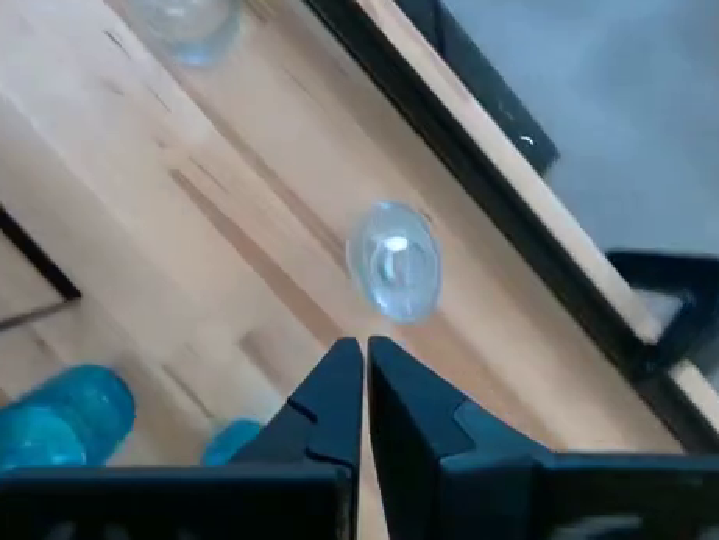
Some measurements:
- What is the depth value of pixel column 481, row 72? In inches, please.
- roughly 27.3 inches
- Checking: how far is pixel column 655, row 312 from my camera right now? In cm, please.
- roughly 36.3 centimetres
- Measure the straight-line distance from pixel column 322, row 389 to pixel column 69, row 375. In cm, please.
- roughly 28.6 centimetres
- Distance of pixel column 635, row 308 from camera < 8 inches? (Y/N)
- N
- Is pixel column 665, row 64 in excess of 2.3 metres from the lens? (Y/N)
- N
